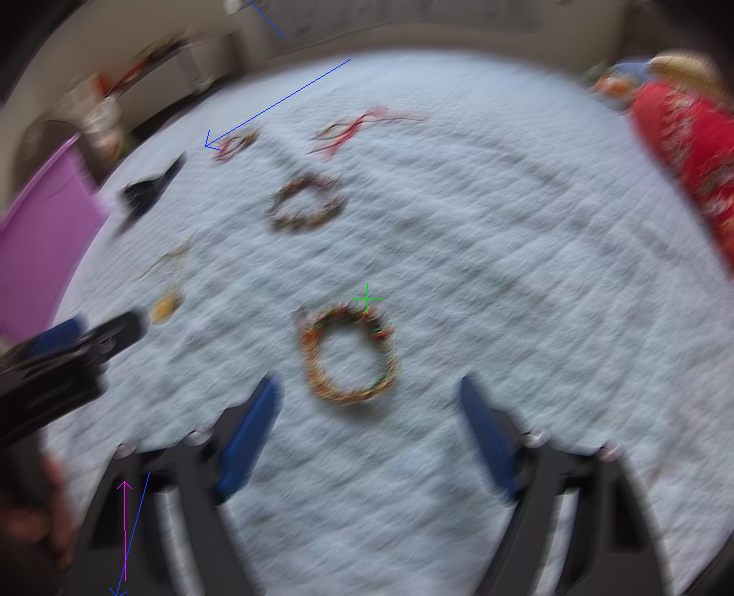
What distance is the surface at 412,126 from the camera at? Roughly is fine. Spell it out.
two hundred seventy-seven millimetres
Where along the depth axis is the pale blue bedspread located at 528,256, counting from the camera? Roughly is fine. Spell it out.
one hundred sixty-three millimetres
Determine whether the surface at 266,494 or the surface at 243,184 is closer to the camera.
the surface at 266,494
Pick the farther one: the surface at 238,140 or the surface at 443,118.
the surface at 238,140
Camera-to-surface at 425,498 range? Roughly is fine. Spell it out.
one hundred four millimetres
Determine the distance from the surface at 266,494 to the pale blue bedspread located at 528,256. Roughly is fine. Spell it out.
two hundred seven millimetres
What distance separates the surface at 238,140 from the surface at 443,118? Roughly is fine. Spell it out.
two hundred ninety-three millimetres
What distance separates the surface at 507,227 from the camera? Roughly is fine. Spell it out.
one hundred seventy-seven millimetres
